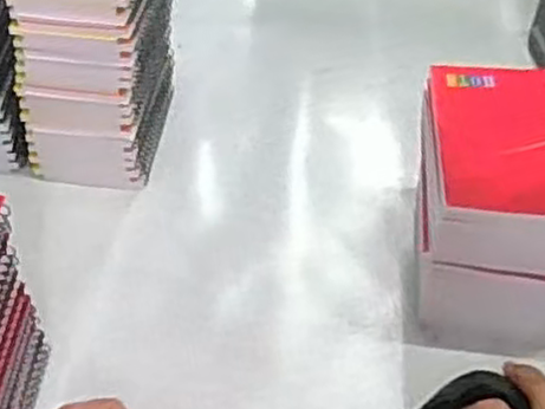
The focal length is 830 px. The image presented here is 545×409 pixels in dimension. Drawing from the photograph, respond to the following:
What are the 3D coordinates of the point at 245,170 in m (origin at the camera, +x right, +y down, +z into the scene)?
(-0.022, -0.027, 0.663)

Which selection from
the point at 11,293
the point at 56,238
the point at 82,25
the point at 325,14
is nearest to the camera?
the point at 11,293

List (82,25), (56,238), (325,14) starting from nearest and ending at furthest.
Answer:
1. (82,25)
2. (56,238)
3. (325,14)

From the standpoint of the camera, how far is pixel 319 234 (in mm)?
630

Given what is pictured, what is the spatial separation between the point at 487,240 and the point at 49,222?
1.000ft

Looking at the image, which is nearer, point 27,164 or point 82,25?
point 82,25

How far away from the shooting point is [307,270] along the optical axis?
60.9cm

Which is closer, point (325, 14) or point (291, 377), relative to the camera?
point (291, 377)

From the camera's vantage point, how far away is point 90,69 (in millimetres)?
566

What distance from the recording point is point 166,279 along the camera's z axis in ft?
1.95

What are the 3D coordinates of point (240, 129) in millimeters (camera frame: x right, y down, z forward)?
(-27, -62, 689)

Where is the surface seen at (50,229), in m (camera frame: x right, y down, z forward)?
(-0.164, 0.020, 0.603)

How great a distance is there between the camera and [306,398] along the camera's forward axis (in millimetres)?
539

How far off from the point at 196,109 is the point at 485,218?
289 millimetres

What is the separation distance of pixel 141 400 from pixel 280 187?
211 millimetres

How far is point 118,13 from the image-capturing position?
1.752 ft

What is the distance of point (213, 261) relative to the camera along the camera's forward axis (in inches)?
23.95

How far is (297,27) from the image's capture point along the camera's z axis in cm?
79.0

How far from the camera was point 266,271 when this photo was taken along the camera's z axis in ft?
1.99

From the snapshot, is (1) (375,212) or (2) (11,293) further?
(1) (375,212)

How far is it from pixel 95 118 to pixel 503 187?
0.916ft

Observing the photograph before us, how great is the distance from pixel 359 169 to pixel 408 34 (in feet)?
0.61

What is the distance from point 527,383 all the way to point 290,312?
0.16 m
